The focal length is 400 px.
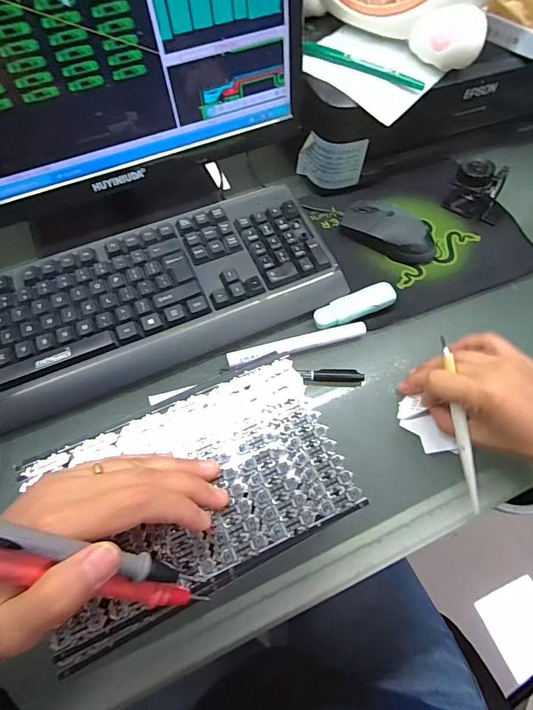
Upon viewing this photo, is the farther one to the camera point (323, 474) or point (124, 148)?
point (124, 148)

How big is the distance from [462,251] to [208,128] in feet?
1.053

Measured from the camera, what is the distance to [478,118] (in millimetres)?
533

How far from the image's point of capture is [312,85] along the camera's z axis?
0.427m

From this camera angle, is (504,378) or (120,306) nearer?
(504,378)

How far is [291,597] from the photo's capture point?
31.5cm

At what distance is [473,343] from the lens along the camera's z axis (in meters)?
0.366

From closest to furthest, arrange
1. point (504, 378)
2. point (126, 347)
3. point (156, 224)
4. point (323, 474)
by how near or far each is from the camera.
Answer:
point (323, 474) < point (504, 378) < point (126, 347) < point (156, 224)

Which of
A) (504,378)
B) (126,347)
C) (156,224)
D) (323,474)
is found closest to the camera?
(323,474)

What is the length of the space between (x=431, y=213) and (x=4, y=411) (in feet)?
1.683

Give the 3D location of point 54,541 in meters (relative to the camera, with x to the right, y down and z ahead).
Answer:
(-0.094, 0.083, 0.177)

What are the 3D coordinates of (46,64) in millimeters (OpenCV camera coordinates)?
(-184, -242, 332)

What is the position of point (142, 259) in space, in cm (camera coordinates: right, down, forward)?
(-12.9, -9.9, 41.4)

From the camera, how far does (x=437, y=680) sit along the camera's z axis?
17.41 inches

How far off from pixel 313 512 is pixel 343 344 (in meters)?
0.206

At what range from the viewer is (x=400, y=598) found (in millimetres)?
487

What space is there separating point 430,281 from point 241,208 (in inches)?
9.06

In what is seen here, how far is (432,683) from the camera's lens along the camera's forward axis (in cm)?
43.8

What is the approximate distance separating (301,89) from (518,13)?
250 millimetres

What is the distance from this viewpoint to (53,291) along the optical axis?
1.301ft

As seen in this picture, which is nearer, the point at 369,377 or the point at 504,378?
the point at 504,378

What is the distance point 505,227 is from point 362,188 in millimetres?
181

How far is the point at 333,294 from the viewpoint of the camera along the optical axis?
42.6 cm
